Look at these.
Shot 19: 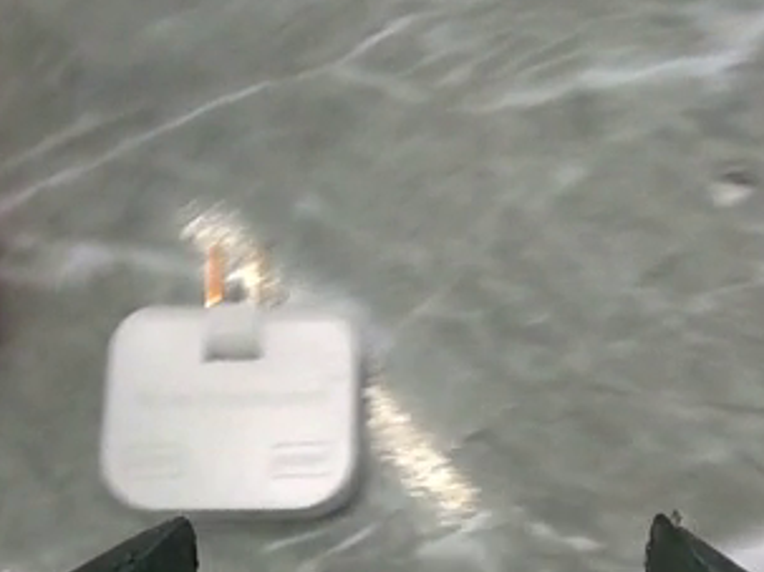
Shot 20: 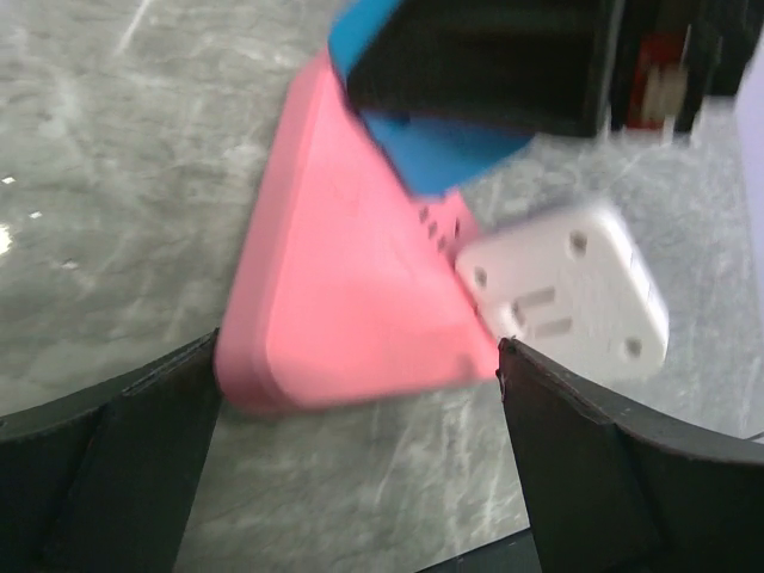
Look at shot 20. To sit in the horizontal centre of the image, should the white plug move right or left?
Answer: Left
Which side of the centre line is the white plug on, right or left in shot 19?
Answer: Left
